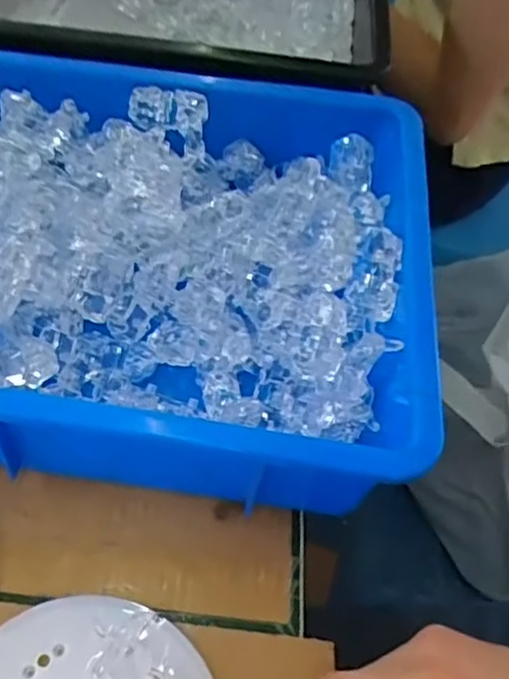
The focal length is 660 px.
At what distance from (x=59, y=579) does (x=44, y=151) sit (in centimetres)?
26.1

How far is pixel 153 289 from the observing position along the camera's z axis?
0.403m

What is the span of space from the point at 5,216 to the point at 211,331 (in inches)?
5.65

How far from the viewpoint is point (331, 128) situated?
17.98 inches

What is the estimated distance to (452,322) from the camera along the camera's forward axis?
39.16 inches

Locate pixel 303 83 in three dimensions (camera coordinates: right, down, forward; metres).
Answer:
(0.030, -0.165, 0.454)

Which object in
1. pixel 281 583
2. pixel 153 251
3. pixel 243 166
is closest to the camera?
pixel 281 583

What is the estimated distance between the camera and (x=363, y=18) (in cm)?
57.0

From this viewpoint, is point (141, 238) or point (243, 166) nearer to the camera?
point (141, 238)

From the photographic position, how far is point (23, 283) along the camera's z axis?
1.244 ft

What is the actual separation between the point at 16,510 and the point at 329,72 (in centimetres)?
35.0

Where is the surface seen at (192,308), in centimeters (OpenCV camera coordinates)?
(-3.7, -1.7, 38.5)

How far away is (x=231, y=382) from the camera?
0.391 metres

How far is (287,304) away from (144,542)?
0.153 meters

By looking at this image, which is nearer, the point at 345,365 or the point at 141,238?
the point at 345,365

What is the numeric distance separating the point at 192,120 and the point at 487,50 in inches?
16.57

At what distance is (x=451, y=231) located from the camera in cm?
95.7

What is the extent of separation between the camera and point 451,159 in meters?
0.859

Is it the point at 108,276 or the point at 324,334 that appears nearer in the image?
the point at 324,334

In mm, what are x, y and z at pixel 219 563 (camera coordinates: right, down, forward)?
(-19, 122, 345)

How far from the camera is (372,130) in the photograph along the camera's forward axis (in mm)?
439

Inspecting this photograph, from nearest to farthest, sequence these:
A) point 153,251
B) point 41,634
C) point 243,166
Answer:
point 41,634 → point 153,251 → point 243,166

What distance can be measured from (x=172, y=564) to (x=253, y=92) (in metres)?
0.305
